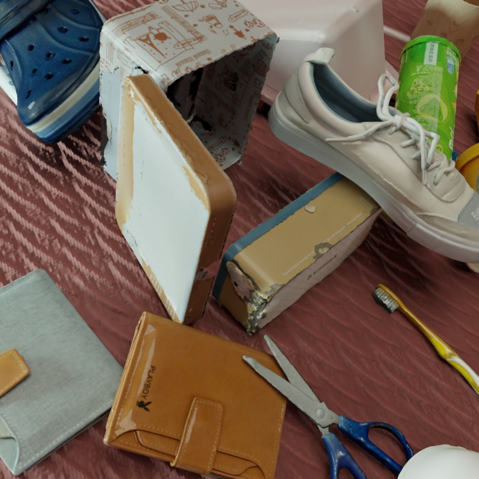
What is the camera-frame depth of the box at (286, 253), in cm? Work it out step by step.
Edge pixels: (222, 306), (362, 191)
True size across the view: about 16.6 cm
Apparent size = sqrt((362 - 222)^2 + (306 - 191)^2) = 181 px
Focal length: about 610 px
Distance = focal length * true size / apparent size = 610 * 16.6 / 181 = 55.9 cm
